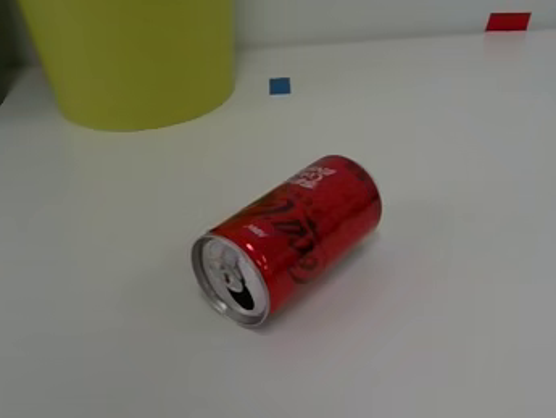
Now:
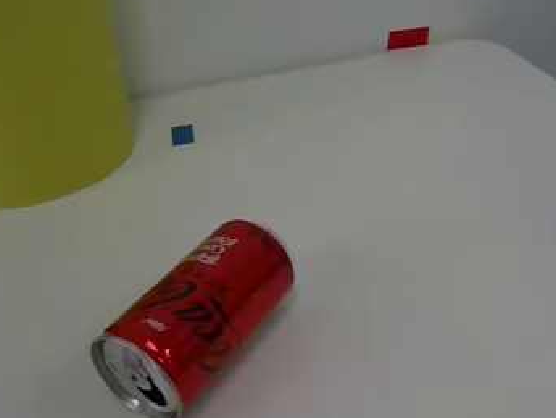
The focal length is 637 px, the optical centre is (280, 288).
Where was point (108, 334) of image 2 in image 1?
[212, 234]
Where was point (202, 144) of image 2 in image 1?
[298, 96]
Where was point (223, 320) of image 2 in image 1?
[315, 238]
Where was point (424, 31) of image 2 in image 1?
[526, 16]
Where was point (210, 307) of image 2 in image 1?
[305, 224]
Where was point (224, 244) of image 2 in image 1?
[322, 173]
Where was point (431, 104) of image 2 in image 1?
[524, 84]
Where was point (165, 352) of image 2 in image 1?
[261, 256]
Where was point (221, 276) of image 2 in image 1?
[317, 200]
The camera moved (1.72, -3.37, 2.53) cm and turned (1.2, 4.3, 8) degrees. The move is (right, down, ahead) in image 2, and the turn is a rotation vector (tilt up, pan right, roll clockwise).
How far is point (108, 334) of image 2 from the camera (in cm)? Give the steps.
In image 1: (212, 234)
Lens distortion: small
Corrected for the turn = (212, 234) rotated by (-1.2, -4.3, -8) degrees = (157, 260)
Shift in y = 260 - 334 = -74 px
Pixels from centre = 260 - 288 = -28 px
Depth = (focal length · move down - pixels from centre · move ahead) / shift = (637 · (-3.37) - (-28) · 2.53) / (-74) = (-2146.69 - (-70.84)) / (-74) = -2075.85 / (-74) = 28.1 cm
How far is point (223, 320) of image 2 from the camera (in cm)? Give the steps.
In image 1: (315, 238)
Lens distortion: small
Corrected for the turn = (315, 238) rotated by (-1.2, -4.3, -8) degrees = (261, 250)
Shift in y = 250 - 320 = -70 px
Pixels from centre = 250 - 288 = -38 px
Depth = (focal length · move down - pixels from centre · move ahead) / shift = (637 · (-3.37) - (-38) · 2.53) / (-70) = (-2146.69 - (-96.14)) / (-70) = -2050.55 / (-70) = 29.3 cm
